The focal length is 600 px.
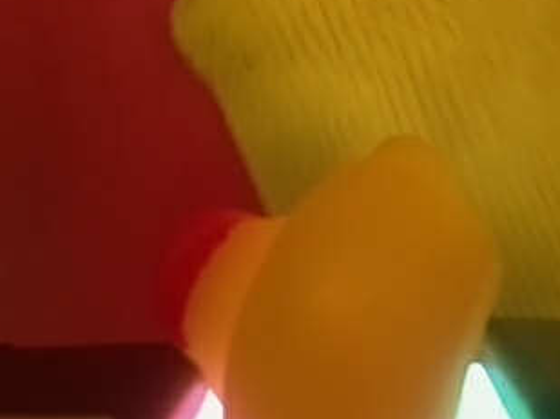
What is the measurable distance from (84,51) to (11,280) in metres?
0.040

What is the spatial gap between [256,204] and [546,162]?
0.047 m

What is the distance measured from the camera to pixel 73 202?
97 millimetres

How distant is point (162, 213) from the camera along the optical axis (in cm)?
9.7

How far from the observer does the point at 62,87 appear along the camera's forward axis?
0.093m

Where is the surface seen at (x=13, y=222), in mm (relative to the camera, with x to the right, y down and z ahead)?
(-43, 2, 99)

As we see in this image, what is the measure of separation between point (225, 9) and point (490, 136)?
0.148 ft

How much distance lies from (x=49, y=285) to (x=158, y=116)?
0.034 m

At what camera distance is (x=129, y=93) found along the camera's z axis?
93 mm

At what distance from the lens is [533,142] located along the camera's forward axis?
91 mm

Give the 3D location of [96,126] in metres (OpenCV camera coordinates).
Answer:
(-0.029, -0.013, 0.094)

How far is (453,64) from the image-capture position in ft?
0.292

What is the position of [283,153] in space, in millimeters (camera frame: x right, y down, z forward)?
(0, -9, 94)

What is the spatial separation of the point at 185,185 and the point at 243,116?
0.047ft

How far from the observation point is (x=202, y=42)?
0.090 metres

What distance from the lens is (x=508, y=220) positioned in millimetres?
94

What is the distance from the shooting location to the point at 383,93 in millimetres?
90
